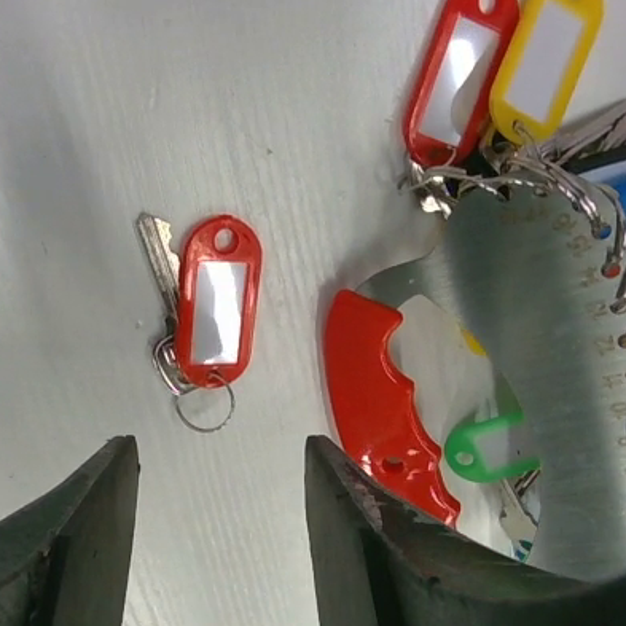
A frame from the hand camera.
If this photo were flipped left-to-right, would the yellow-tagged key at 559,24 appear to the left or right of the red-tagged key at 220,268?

left

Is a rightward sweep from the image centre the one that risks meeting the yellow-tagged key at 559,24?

yes

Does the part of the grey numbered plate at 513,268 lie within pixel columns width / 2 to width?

yes

